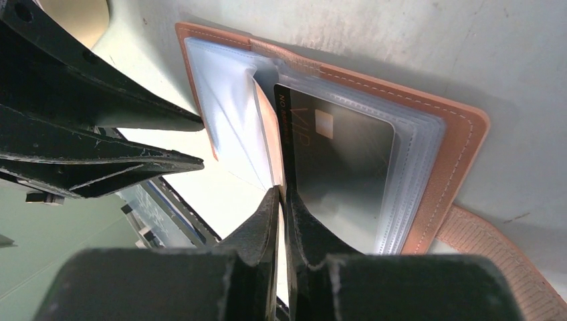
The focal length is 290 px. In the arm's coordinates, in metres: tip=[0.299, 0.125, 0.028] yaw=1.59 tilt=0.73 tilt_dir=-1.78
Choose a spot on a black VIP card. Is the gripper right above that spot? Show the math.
Black VIP card: at (337, 140)
Where the gripper would land: (295, 182)
Gap right in the image ≈ 0.020 m
Gap up in the image ≈ 0.038 m
Image right, in the arm's axes = (cos(yaw), sin(yaw)) = (cos(1.59), sin(1.59)) = (-0.019, 1.000)
Image up, in the arm's axes = (-sin(yaw), cos(yaw)) = (-1.000, -0.019)
Move = gap right × image right + gap up × image up = 0.020 × (-0.019, 1.000) + 0.038 × (-1.000, -0.019) = (-0.038, 0.019) m
New position = tip + move = (0.299, 0.125) + (-0.038, 0.019) = (0.261, 0.144) m
Distance to move = √((-0.038)² + 0.019²) = 0.042 m
Lined up (within 0.02 m)? 0.042 ≥ 0.02, so no
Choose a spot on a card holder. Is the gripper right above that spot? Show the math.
Card holder: at (237, 65)
Where the gripper would land: (295, 182)
Gap right in the image ≈ -0.040 m
Gap up in the image ≈ 0.053 m
Image right, in the arm's axes = (cos(yaw), sin(yaw)) = (cos(1.59), sin(1.59)) = (-0.019, 1.000)
Image up, in the arm's axes = (-sin(yaw), cos(yaw)) = (-1.000, -0.019)
Move = gap right × image right + gap up × image up = -0.040 × (-0.019, 1.000) + 0.053 × (-1.000, -0.019) = (-0.052, -0.041) m
New position = tip + move = (0.299, 0.125) + (-0.052, -0.041) = (0.247, 0.084) m
Distance to move = √((-0.052)² + (-0.041)²) = 0.066 m
Lined up (within 0.02 m)? 0.066 ≥ 0.02, so no
